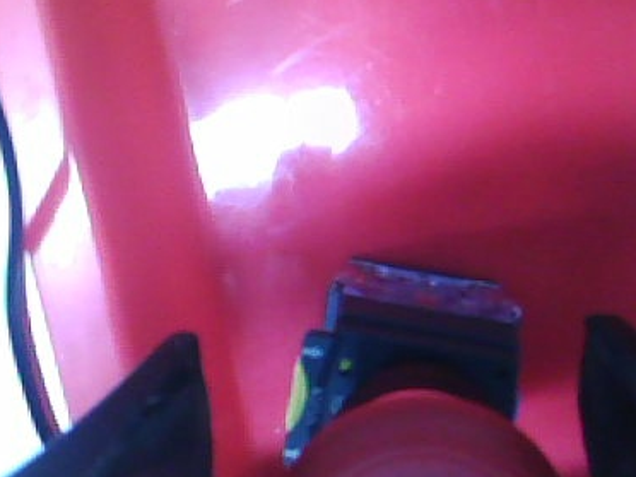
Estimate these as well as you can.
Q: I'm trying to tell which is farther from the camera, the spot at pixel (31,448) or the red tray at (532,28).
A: spot at pixel (31,448)
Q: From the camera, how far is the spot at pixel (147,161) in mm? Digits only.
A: 167
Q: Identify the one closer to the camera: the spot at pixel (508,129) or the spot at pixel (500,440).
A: spot at pixel (500,440)
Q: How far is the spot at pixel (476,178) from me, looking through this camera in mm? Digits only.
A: 172
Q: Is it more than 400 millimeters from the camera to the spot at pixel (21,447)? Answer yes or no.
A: no
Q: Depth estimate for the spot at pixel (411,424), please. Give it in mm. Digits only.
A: 104
